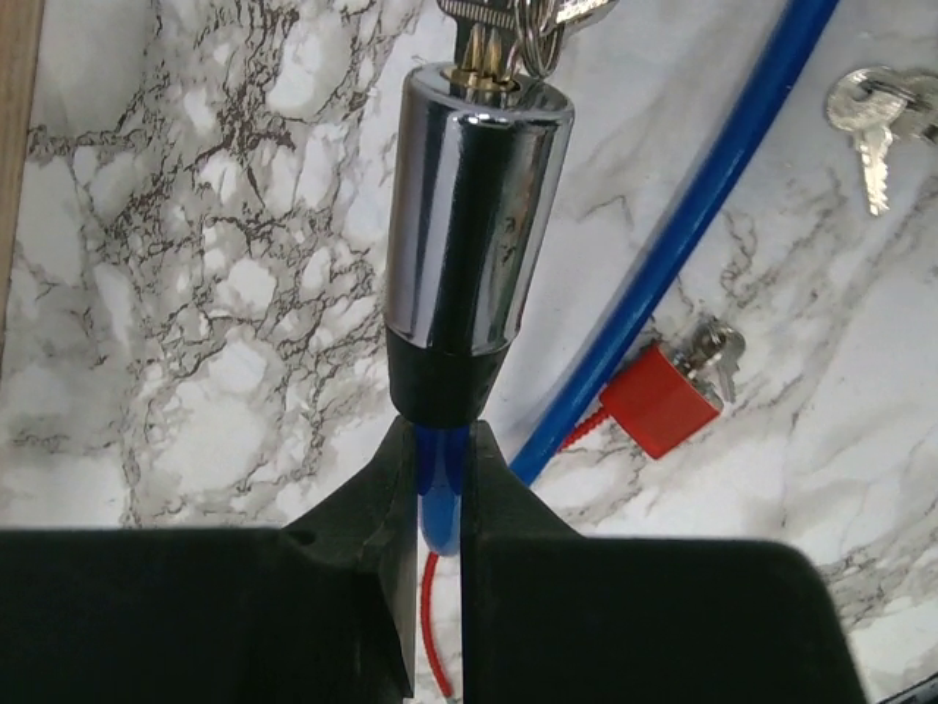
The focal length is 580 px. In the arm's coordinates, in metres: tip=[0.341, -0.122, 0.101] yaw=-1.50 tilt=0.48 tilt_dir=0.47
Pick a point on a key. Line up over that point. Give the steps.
Key: pixel (861, 110)
Where the gripper would land: (501, 315)
Offset right in the image ≈ 0.110 m
Offset up in the image ≈ 0.075 m
Image right, in the arm's axes = (cos(yaw), sin(yaw)) = (cos(-1.50), sin(-1.50)) = (0.071, -0.997)
Image up, in the arm's axes = (-sin(yaw), cos(yaw)) = (0.997, 0.071)
Move = offset right · image right + offset up · image up = 0.110 · (0.071, -0.997) + 0.075 · (0.997, 0.071) = (0.083, -0.104) m
New position = tip + move = (0.341, -0.122) + (0.083, -0.104) = (0.424, -0.226) m
Distance to move = √(0.083² + (-0.104)²) = 0.133 m
Lined up before the move (within 0.02 m)? 0.133 ≥ 0.02, so no
